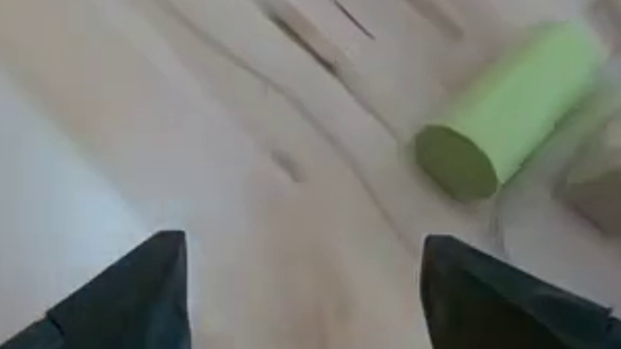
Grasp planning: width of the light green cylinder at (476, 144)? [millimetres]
27 millimetres
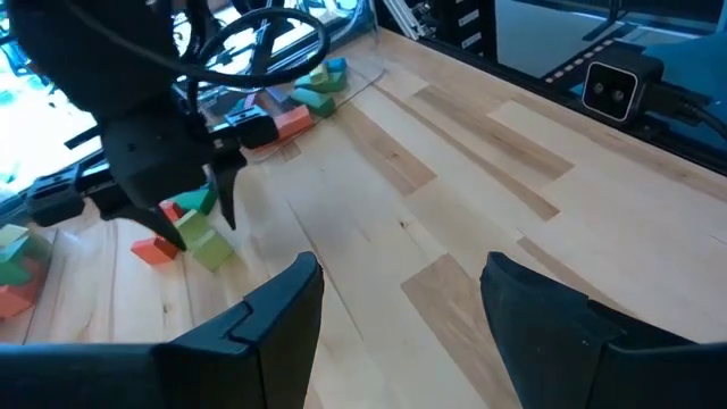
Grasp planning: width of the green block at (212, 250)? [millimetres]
31 millimetres
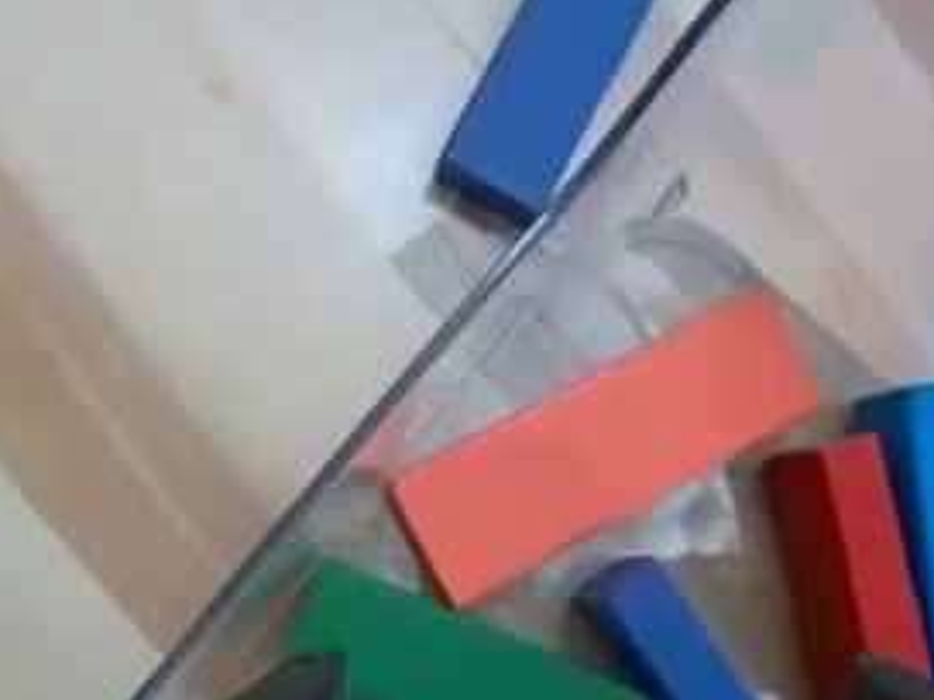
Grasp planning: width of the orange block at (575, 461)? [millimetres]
29 millimetres
